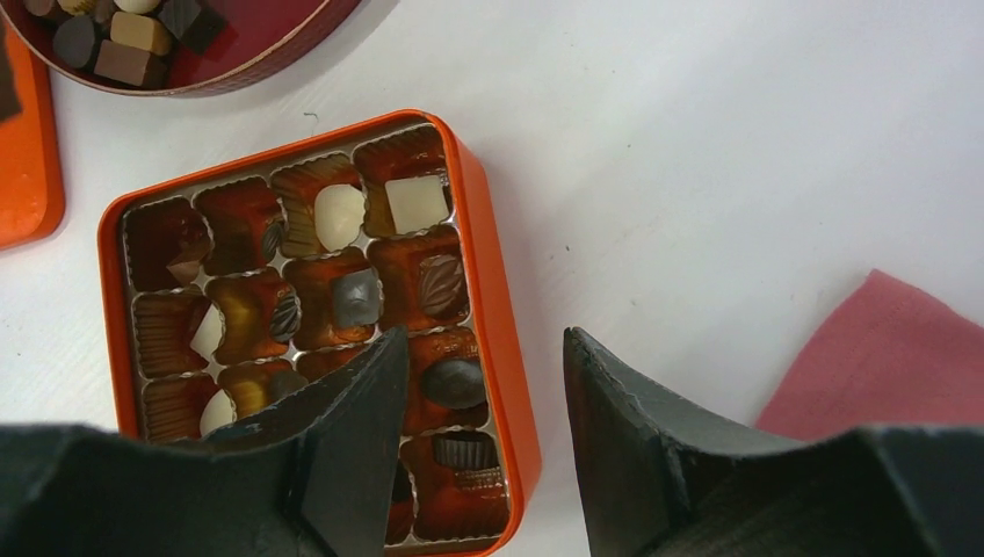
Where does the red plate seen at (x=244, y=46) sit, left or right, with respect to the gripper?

left

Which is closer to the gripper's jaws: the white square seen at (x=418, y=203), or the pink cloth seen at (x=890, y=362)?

the white square

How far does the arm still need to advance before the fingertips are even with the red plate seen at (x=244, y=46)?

about 0.208 meters

